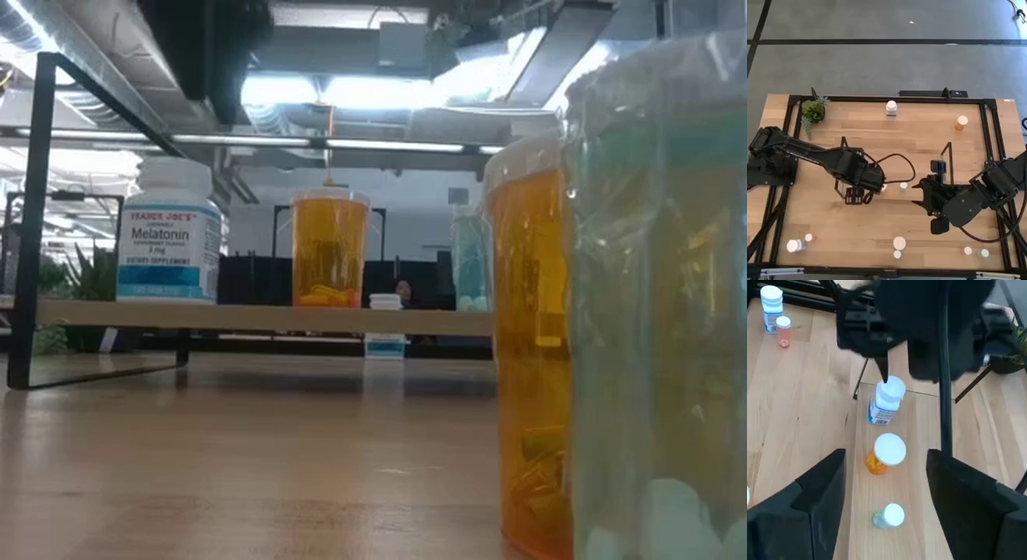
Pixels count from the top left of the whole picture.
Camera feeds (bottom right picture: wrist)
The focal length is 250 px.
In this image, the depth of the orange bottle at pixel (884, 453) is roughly 13 in.
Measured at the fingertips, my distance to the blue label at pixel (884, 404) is 11 in.
